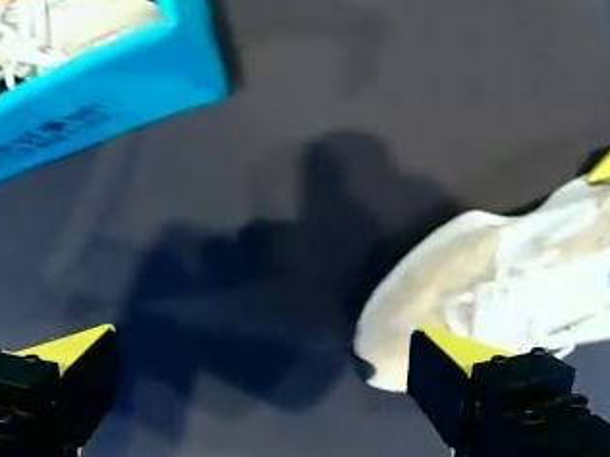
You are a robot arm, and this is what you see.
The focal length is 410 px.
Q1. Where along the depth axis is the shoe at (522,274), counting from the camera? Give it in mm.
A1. 228 mm

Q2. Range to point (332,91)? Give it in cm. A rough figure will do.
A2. 30 cm

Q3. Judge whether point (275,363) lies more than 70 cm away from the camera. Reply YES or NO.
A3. NO

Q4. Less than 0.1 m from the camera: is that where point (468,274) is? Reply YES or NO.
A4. NO

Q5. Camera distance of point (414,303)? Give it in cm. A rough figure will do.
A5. 26 cm

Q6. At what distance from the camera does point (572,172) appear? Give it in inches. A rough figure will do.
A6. 12 in

